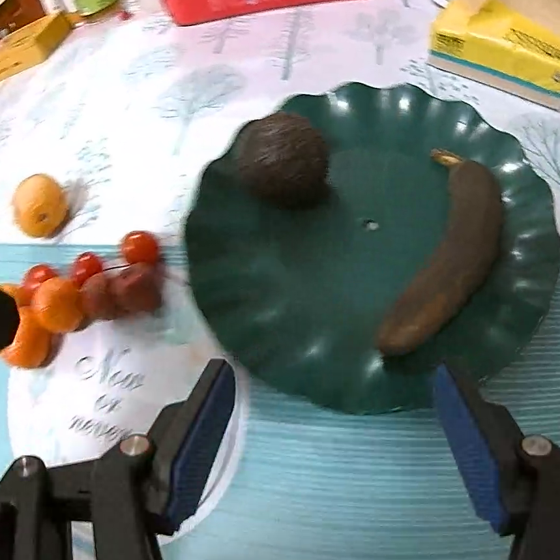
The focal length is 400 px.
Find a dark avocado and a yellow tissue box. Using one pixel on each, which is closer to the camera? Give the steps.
Dark avocado: at (283, 160), depth: about 22.5 cm
Yellow tissue box: at (505, 47), depth: about 27.4 cm
Depths: 22.5 < 27.4
Closer: dark avocado
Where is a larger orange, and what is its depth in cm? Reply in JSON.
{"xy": [40, 204], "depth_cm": 25.0}
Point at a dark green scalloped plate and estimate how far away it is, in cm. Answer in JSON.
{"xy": [332, 335], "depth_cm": 21.8}
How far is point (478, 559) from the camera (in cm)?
16.0
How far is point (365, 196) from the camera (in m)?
0.261
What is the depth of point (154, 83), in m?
0.357
